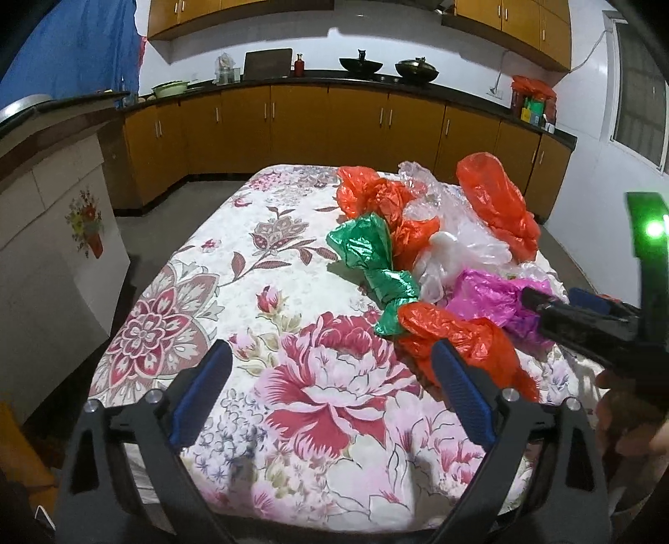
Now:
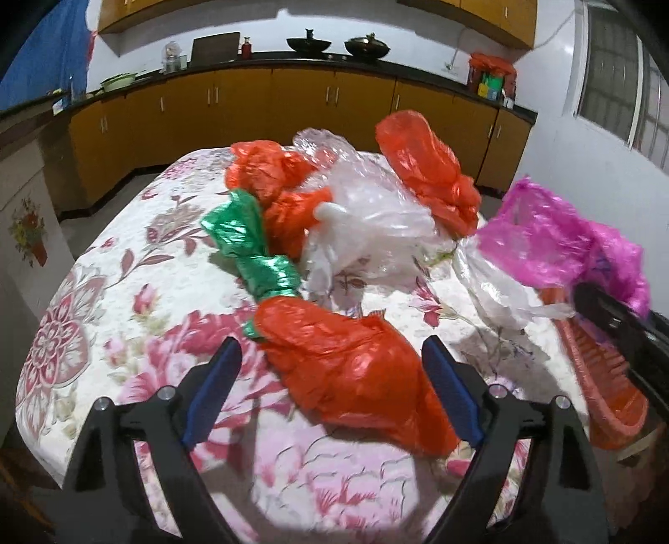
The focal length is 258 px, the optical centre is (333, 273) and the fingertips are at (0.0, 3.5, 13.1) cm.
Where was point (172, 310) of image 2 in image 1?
[301, 311]
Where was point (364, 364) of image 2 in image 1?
[484, 349]
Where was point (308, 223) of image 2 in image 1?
[422, 245]
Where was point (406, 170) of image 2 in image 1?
[481, 204]
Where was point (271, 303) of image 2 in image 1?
[412, 307]
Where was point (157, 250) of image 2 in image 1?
[271, 256]
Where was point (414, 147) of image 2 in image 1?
[489, 185]
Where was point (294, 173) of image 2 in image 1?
[403, 201]
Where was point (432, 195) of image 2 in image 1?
[503, 227]
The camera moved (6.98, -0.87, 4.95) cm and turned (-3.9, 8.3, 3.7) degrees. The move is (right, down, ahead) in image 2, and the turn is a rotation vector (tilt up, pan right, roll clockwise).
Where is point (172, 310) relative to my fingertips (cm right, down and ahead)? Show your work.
Same point in image 1: (301, 311)
Lens distortion: too large to triangulate
Depth by eye ≈ 17.6 cm
Right of the camera ≈ -12.9 cm
Down from the camera ≈ 2.9 cm
From the fingertips = (right, down, depth) - fingertips = (-12.9, 2.9, 17.6) - (0.0, 3.5, 13.1) = (-12.9, -0.6, 4.5) cm
Would the fingertips close on that exact spot? no
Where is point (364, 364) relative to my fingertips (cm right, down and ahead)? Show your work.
Same point in image 1: (484, 349)
Lens distortion: too large to triangulate
Depth by eye ≈ 11.7 cm
Right of the camera ≈ 1.5 cm
Down from the camera ≈ 4.3 cm
From the fingertips = (right, down, depth) - fingertips = (1.5, 4.3, 11.7) - (0.0, 3.5, 13.1) = (1.5, 0.8, -1.4) cm
Would the fingertips close on that exact spot? yes
